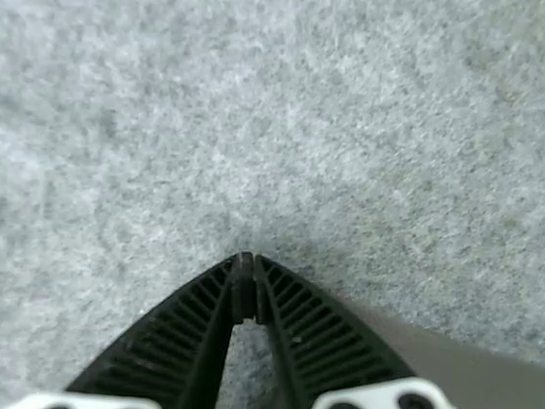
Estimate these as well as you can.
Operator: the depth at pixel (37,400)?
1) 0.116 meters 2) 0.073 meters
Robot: 2
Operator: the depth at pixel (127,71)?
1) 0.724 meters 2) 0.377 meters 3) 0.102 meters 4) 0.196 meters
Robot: 3
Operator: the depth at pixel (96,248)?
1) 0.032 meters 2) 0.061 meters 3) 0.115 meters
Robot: 3
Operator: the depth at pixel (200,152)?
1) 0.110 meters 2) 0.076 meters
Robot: 1
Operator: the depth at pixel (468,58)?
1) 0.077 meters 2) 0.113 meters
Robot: 2
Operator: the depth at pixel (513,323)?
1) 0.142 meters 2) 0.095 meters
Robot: 1
